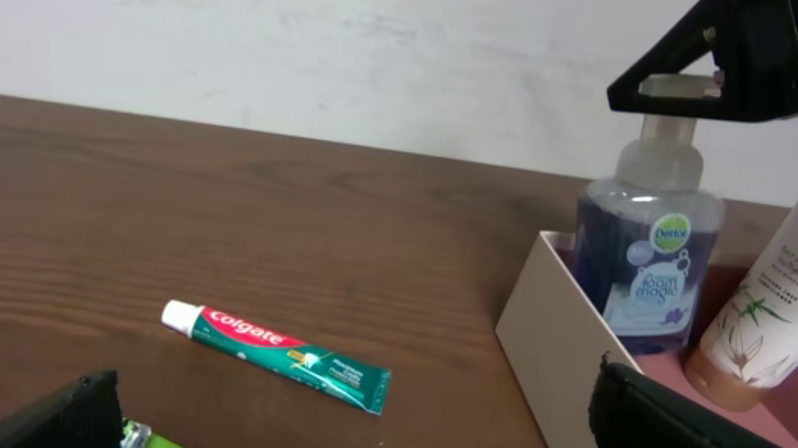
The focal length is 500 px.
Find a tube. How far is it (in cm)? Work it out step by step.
Location: (351, 381)
Edges: (162, 315), (385, 393)
Apparent size = √((385 - 162)² + (393 - 315)²) = 236 px
Physical size ≈ 14.6 cm
Distance = focal length × physical size / apparent size = 500 × 14.6 / 236 = 30.9 cm
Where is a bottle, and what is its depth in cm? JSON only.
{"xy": [650, 221], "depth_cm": 27.8}
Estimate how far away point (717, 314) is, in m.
0.34
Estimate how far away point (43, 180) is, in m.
0.44
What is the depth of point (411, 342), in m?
0.35
